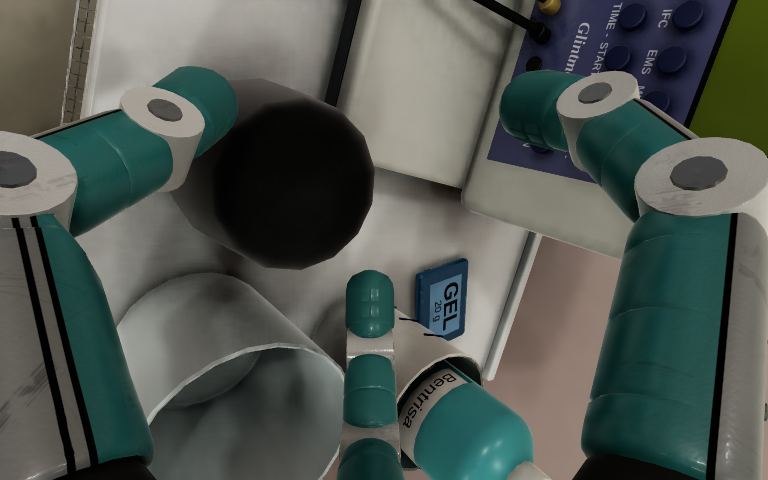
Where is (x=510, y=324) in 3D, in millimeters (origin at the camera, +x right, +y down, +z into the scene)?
(115, 77, 403)

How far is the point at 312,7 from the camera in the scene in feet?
0.75

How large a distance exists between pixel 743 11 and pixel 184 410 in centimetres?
33.2

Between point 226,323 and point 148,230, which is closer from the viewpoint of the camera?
point 226,323

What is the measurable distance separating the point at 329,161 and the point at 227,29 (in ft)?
0.35

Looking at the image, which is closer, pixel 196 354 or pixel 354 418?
pixel 354 418

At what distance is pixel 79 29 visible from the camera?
865mm

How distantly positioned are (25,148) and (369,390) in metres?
0.11

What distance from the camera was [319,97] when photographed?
0.24 m

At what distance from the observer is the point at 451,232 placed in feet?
1.10

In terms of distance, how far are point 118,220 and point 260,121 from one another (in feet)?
0.37

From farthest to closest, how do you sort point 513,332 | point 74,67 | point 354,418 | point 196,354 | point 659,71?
point 74,67
point 513,332
point 659,71
point 196,354
point 354,418

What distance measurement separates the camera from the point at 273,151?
0.14 metres

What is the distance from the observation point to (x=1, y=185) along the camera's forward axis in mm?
62

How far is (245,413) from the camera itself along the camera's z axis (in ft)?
0.81

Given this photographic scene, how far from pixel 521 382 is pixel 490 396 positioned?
12.56 inches

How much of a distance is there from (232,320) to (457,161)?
0.543ft

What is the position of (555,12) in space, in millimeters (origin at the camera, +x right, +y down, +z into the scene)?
(95, -126, 246)

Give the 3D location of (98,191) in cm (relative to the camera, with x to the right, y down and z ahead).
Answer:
(-4.8, -0.8, 7.5)

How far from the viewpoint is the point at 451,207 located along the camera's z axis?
1.079ft

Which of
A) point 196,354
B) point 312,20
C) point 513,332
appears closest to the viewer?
point 196,354

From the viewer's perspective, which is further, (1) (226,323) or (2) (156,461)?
(2) (156,461)

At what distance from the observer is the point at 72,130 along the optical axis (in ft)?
0.25
